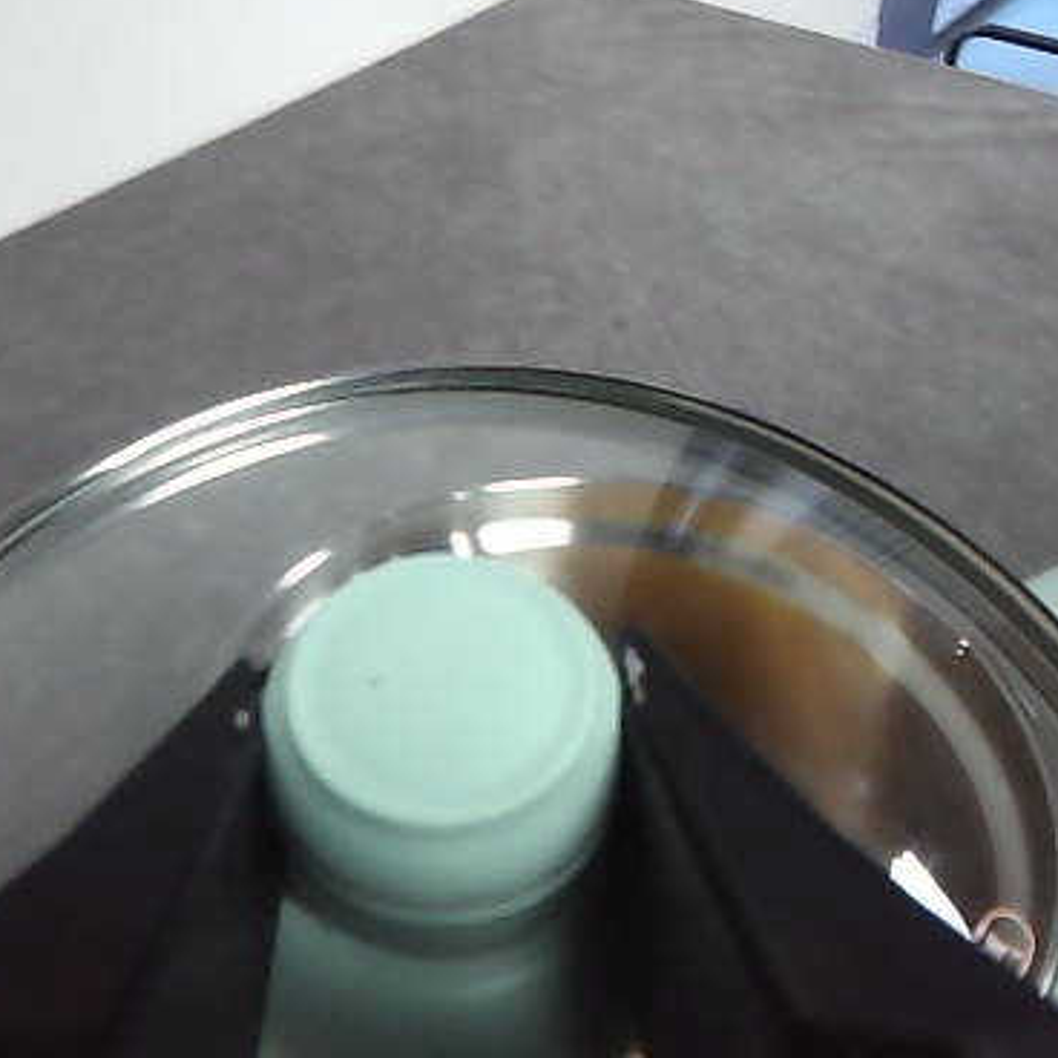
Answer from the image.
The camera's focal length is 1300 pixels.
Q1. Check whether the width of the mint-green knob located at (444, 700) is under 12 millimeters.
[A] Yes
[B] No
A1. B

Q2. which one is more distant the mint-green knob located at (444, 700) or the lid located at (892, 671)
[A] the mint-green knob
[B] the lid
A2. B

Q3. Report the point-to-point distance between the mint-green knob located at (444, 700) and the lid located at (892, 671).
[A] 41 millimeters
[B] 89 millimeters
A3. B

